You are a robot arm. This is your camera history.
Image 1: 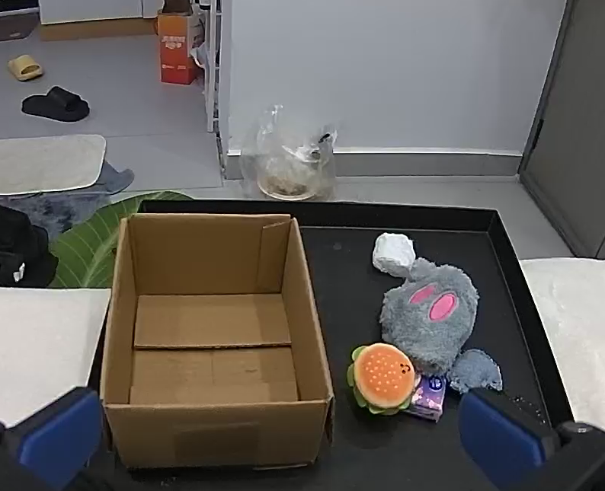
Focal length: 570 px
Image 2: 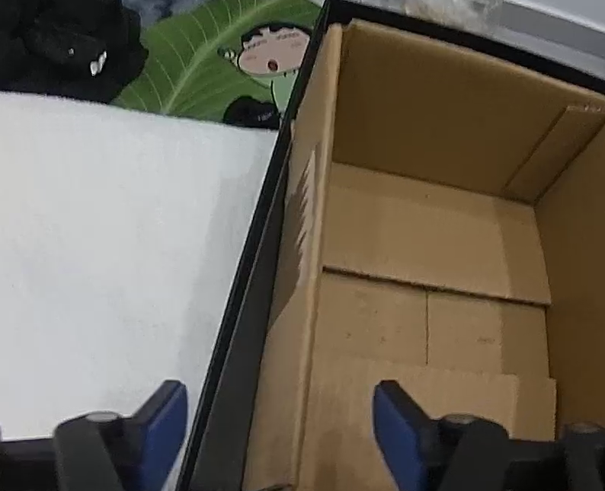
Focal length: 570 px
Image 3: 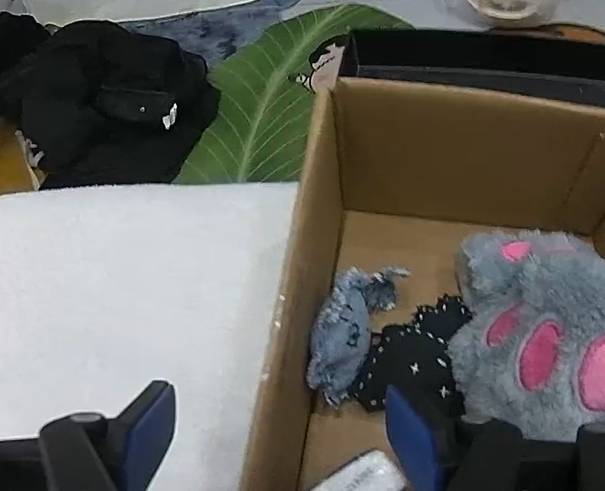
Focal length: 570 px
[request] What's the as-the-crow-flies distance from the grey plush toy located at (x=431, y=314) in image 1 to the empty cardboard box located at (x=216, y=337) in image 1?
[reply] It's about 0.2 m.
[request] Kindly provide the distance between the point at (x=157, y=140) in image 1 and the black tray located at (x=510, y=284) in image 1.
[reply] Somewhere around 1.2 m.
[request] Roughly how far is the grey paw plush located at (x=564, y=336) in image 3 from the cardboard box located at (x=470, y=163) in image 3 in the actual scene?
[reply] ~0.1 m
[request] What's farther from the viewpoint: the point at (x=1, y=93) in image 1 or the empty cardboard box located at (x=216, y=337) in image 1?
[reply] The point at (x=1, y=93) in image 1, I'd say.
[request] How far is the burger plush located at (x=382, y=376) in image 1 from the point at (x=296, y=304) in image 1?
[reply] I'd say 0.1 m.
